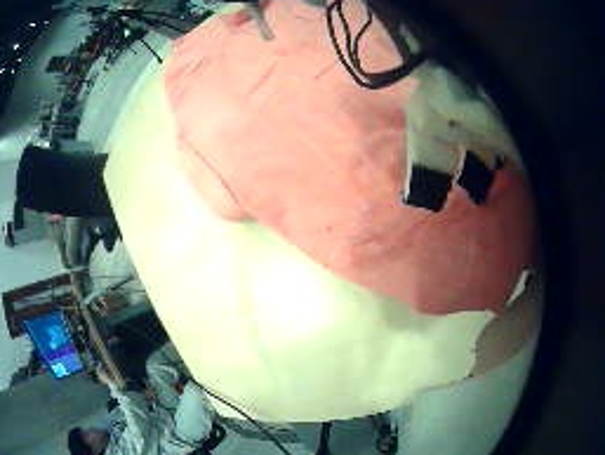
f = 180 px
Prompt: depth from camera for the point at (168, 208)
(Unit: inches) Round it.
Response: 9 inches

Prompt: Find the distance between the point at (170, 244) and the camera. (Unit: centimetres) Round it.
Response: 24 centimetres

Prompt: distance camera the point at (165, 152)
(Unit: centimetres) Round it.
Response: 24 centimetres

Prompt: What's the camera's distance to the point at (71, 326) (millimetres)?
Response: 358 millimetres

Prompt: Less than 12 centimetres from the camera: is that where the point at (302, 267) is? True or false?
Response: False

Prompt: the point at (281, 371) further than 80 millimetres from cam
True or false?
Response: True

